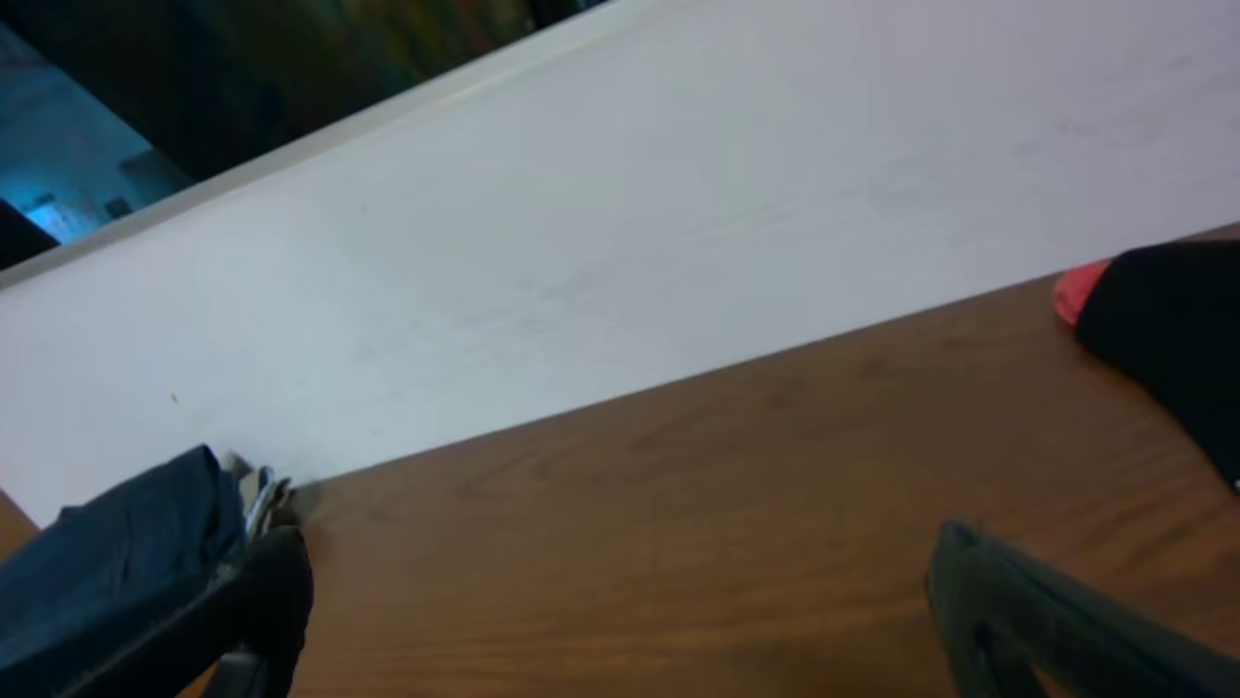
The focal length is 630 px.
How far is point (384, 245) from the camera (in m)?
0.651
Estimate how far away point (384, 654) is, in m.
0.486
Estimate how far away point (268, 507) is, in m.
0.688
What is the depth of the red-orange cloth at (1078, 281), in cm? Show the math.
True span ~ 4.5 cm
Edges: (1060, 314), (1088, 263)
Span in the image = sqrt((1088 - 1060)**2 + (314 - 263)**2) = 58 px
Depth = focal length * true span / span in the image = 630 * 4.5 / 58 = 48.9 cm
